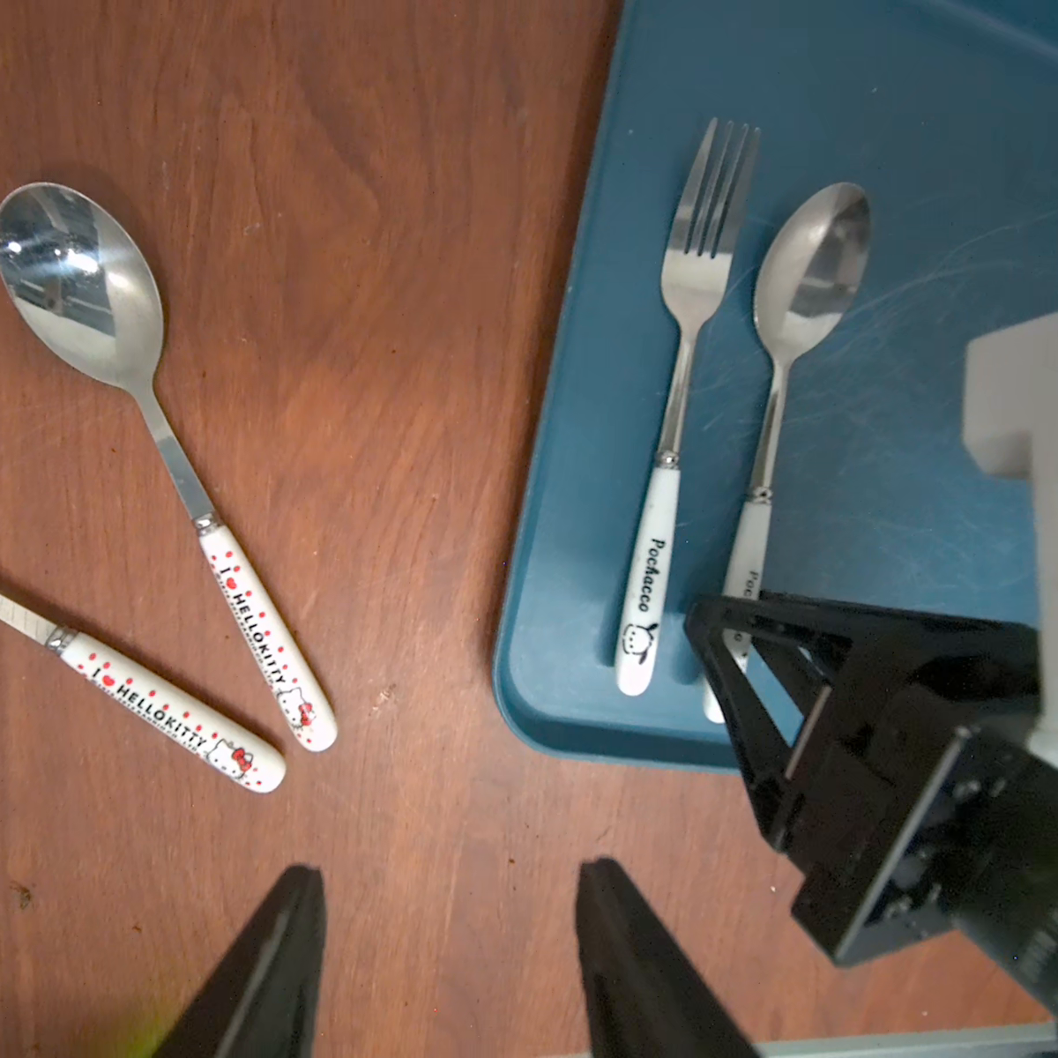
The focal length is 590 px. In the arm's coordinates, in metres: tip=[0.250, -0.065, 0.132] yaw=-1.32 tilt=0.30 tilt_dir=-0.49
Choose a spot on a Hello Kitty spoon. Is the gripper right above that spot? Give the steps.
Hello Kitty spoon: at (72, 266)
Spot straight below the gripper: (388, 600)
Error right in the image ≈ -0.079 m
Error up in the image ≈ 0.099 m
Image right, in the arm's axes = (cos(yaw), sin(yaw)) = (cos(-1.32), sin(-1.32)) = (0.248, -0.969)
Image up, in the arm's axes = (-sin(yaw), cos(yaw)) = (0.969, 0.248)
Move = error right × image right + error up × image up = -0.079 × (0.248, -0.969) + 0.099 × (0.969, 0.248) = (0.076, 0.101) m
Target = tip + move = (0.250, -0.065) + (0.076, 0.101) = (0.326, 0.036) m
Distance to move = √(0.076² + 0.101²) = 0.126 m
Lined up (within 0.02 m)? 0.126 ≥ 0.02, so no
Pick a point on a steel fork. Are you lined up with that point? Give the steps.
Steel fork: at (712, 200)
Spot straight below the gripper: (388, 600)
Error right in the image ≈ 0.108 m
Error up in the image ≈ 0.124 m
Image right, in the arm's axes = (cos(yaw), sin(yaw)) = (cos(-1.32), sin(-1.32)) = (0.248, -0.969)
Image up, in the arm's axes = (-sin(yaw), cos(yaw)) = (0.969, 0.248)
Move = error right × image right + error up × image up = 0.108 × (0.248, -0.969) + 0.124 × (0.969, 0.248) = (0.147, -0.074) m
Target = tip + move = (0.250, -0.065) + (0.147, -0.074) = (0.397, -0.139) m
Distance to move = √(0.147² + (-0.074)²) = 0.165 m
Lined up (within 0.02 m)? 0.165 ≥ 0.02, so no
